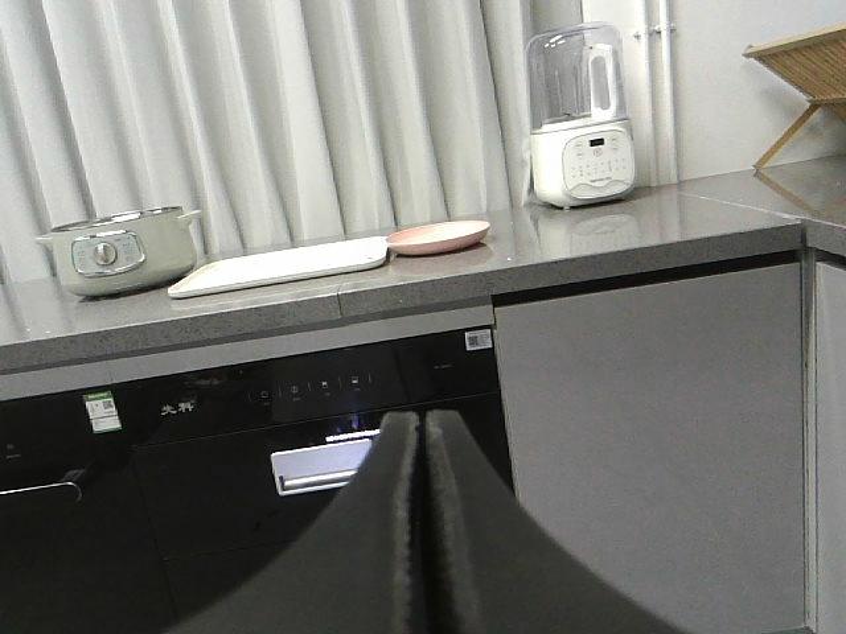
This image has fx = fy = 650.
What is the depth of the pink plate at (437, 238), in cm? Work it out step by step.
Physical size: about 18.3 cm
Edge pixels: (389, 247), (488, 229)
Apparent size = sqrt((488 - 389)^2 + (247 - 229)^2) = 101 px
Distance from the camera = focal length * physical size / apparent size = 650 * 18.3 / 101 = 117.8 cm
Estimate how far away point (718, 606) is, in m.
1.155
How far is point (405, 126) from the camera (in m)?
1.551
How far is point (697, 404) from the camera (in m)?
1.039
